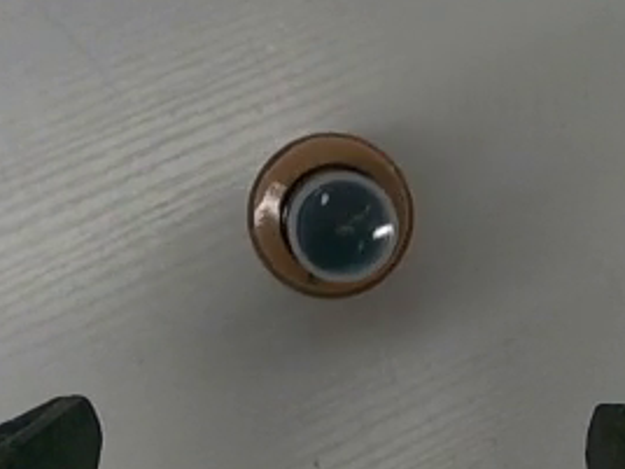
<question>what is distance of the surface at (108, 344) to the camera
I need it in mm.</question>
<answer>That's 250 mm.</answer>
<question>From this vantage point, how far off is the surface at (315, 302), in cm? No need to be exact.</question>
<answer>25 cm or so.</answer>
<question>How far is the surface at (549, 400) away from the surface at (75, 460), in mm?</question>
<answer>Roughly 155 mm.</answer>
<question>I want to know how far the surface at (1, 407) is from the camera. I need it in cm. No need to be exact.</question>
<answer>Approximately 25 cm.</answer>
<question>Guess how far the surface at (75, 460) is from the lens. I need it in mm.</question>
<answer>142 mm, roughly.</answer>
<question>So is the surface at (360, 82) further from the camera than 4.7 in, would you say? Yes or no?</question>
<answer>Yes.</answer>
